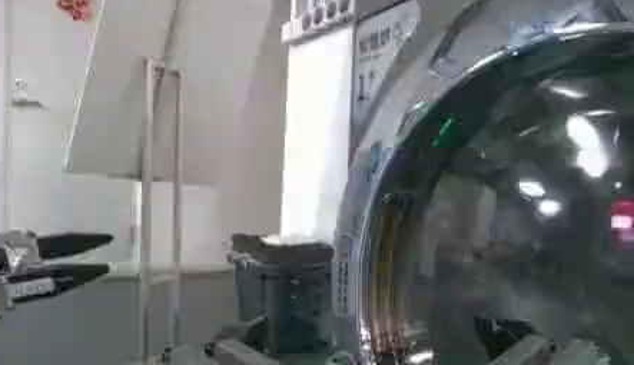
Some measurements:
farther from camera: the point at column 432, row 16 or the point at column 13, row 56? The point at column 13, row 56 is deeper.
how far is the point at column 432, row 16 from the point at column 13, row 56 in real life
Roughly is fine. I get 3.0 meters.
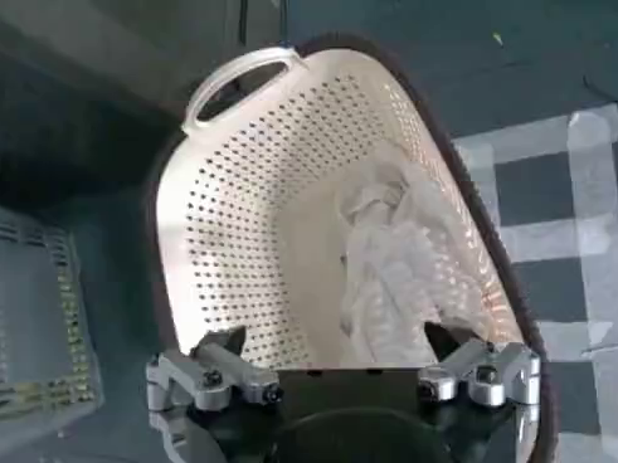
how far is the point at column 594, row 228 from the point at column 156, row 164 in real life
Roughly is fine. I get 0.6 meters.
